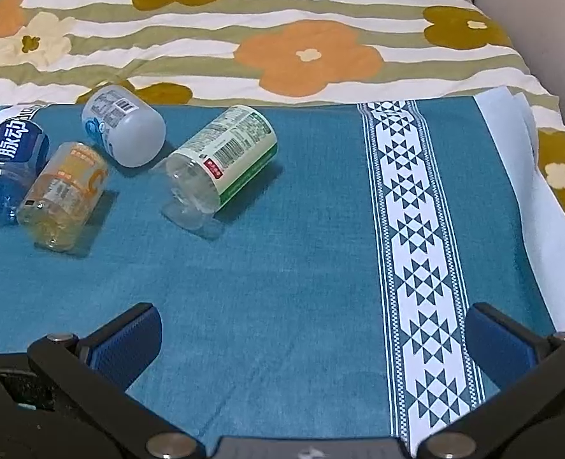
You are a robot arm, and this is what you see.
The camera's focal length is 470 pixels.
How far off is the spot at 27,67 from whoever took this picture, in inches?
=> 36.0
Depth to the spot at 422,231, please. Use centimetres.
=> 39.8
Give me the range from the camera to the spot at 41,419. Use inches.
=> 2.4
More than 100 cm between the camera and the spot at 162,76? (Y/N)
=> N
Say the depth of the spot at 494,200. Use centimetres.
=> 41.6
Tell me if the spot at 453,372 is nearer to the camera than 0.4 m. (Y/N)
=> Y
